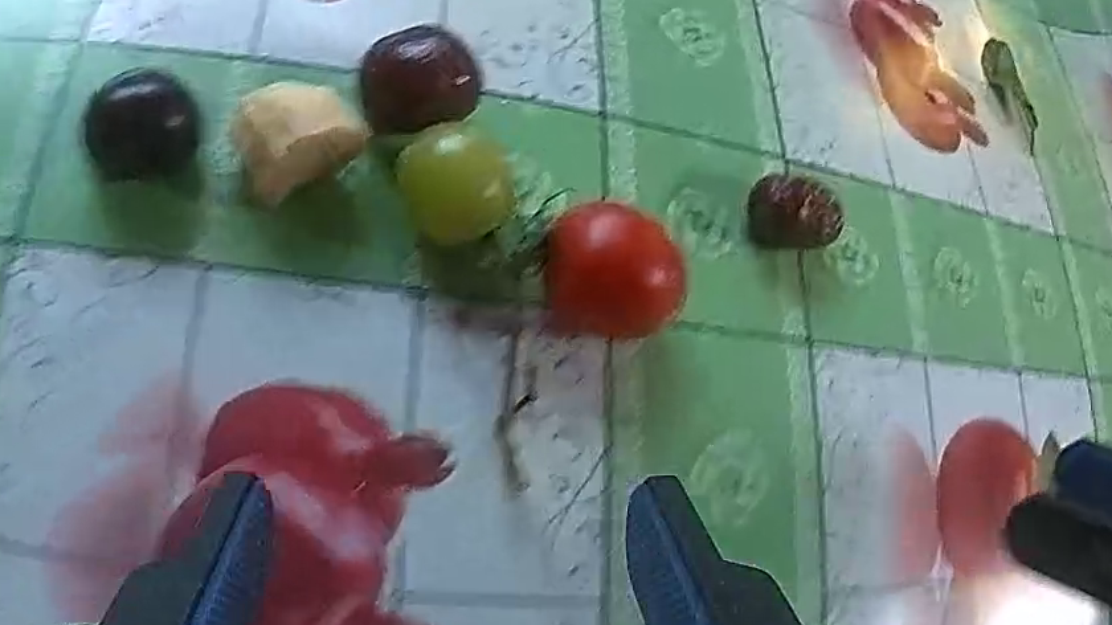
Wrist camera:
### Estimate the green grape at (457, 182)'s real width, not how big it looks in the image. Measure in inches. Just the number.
1.0

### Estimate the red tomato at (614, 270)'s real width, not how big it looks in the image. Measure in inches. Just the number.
1.3

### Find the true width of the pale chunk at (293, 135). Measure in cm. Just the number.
2.8

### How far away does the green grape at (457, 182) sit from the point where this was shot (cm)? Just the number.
17.7

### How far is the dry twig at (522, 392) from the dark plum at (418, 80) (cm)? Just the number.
7.6

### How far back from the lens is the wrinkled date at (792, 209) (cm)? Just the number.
20.5

